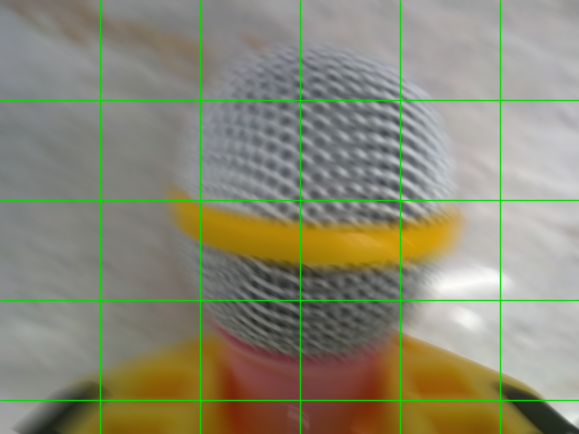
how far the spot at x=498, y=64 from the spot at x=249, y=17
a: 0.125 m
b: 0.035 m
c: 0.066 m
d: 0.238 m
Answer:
c
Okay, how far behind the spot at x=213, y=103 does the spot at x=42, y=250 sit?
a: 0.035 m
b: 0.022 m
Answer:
a
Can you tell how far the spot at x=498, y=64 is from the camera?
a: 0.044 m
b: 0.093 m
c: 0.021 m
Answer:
b
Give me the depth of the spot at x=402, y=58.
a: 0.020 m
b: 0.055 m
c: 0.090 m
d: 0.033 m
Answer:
c
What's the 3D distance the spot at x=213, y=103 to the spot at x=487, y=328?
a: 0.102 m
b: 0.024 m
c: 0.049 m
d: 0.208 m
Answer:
a
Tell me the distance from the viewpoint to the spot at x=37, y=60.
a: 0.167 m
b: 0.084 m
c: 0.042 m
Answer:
b
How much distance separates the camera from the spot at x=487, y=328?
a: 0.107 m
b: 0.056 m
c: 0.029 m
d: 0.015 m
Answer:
a
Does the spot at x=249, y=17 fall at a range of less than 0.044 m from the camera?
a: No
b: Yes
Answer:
a
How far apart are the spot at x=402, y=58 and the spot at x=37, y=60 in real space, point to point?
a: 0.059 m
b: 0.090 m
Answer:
b
